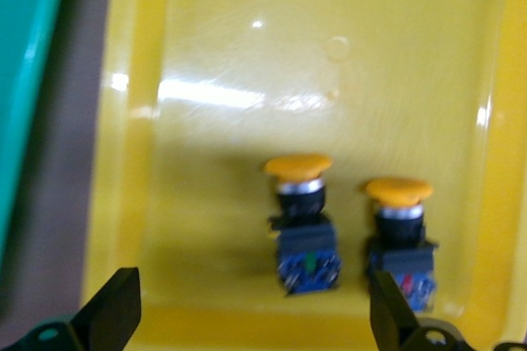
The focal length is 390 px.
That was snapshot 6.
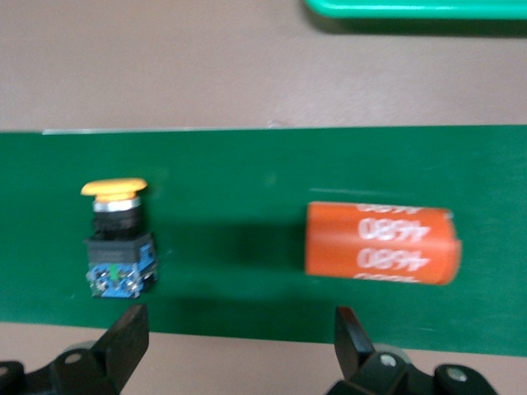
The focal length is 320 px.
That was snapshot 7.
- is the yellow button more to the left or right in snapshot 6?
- right
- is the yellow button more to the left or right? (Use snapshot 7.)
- left
